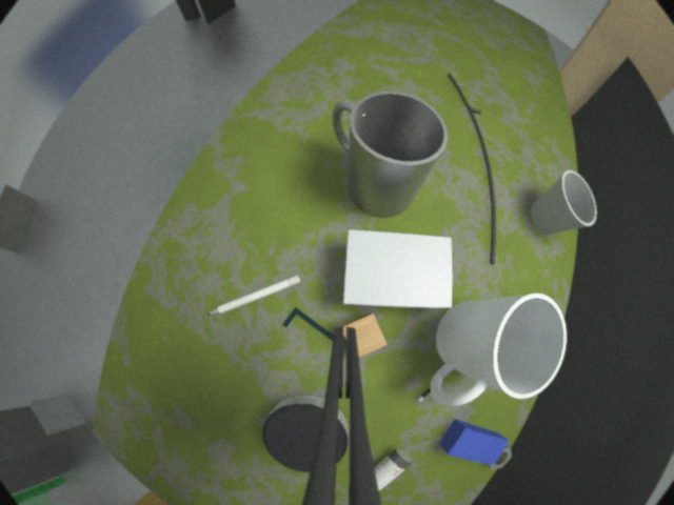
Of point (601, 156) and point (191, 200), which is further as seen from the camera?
point (601, 156)

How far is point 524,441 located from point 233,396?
0.756 metres

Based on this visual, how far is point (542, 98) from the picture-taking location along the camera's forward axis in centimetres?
33.2

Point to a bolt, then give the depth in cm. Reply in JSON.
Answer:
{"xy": [423, 396], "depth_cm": 22.6}

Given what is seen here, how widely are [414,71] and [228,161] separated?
0.332 m

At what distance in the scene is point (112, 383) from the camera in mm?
231

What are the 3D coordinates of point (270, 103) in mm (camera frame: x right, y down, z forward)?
(-98, -219, 319)

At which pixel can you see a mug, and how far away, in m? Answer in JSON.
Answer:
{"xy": [518, 346], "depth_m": 0.192}

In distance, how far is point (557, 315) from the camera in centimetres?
14.1

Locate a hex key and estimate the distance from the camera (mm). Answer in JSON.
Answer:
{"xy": [309, 321], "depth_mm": 248}

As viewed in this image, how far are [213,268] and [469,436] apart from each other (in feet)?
1.116

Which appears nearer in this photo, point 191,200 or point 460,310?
point 460,310

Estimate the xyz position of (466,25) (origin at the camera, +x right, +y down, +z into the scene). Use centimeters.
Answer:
(32.1, -56.5, 38.8)

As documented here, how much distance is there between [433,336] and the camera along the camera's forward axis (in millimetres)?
247

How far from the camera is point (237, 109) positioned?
12.57 inches

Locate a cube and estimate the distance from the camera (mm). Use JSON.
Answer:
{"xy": [367, 334], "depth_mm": 219}

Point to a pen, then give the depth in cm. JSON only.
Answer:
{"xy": [256, 295], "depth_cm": 25.2}

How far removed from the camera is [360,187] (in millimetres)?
231

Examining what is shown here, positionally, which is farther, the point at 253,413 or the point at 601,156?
the point at 601,156

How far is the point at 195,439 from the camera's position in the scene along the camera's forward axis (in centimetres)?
22.0

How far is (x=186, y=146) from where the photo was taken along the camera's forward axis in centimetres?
117.3

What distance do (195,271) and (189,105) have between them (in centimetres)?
160.1

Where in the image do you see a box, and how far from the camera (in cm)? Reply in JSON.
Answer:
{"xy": [398, 270], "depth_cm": 21.2}
